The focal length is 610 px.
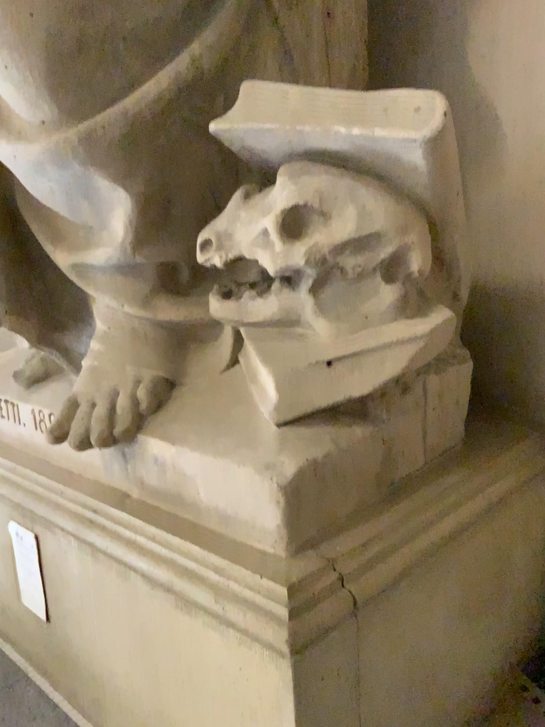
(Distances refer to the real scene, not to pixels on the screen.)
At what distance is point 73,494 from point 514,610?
98 centimetres

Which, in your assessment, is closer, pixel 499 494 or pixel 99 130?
pixel 99 130

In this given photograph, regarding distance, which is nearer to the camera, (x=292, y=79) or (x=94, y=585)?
(x=94, y=585)

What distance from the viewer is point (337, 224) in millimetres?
968

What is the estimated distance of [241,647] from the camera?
857 mm

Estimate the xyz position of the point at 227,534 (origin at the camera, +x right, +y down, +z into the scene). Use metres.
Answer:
(-0.07, 0.28, 0.98)

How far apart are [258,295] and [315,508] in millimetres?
400

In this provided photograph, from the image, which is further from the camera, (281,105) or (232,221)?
(232,221)

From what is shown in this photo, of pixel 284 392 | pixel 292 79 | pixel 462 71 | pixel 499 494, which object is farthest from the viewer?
pixel 462 71

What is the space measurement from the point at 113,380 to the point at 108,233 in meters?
0.28

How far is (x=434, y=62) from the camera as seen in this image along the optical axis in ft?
5.22

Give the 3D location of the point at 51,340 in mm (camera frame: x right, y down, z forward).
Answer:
(-511, -47, 1395)

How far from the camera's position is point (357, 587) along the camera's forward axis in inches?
35.1

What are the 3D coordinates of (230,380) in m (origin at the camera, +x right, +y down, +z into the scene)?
(-0.08, 0.04, 1.16)

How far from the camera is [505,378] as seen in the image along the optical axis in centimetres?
154

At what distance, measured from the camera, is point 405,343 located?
0.99 m

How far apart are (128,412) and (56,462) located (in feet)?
1.08

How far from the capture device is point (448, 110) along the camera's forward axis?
156 cm

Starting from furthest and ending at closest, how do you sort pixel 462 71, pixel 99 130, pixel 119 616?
1. pixel 462 71
2. pixel 119 616
3. pixel 99 130

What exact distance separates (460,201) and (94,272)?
723mm

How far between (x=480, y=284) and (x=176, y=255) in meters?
0.81

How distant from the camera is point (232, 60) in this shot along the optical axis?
47.7 inches

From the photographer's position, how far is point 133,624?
1.07m
